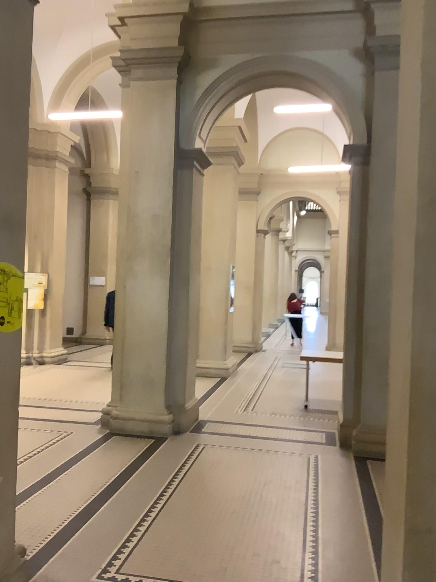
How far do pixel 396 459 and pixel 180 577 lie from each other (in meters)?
1.78

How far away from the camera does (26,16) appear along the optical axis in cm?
255

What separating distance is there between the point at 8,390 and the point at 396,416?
1.72 metres

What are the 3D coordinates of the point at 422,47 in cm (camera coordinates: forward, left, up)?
(185, -69, 83)

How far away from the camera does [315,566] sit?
130 inches

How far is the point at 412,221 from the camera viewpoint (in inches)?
73.7

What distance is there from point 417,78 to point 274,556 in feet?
9.30

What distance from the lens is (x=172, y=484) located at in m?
4.48

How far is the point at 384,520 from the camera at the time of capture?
2160 millimetres

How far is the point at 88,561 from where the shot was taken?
3.22 meters

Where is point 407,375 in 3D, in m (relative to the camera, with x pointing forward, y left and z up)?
(1.87, -0.64, -0.28)

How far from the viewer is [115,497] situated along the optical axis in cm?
418

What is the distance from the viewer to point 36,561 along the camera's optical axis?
3.20m

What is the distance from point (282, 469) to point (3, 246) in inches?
137

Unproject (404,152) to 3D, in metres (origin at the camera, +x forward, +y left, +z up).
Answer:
(1.89, -0.64, 0.48)

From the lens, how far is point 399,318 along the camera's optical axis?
74.4 inches
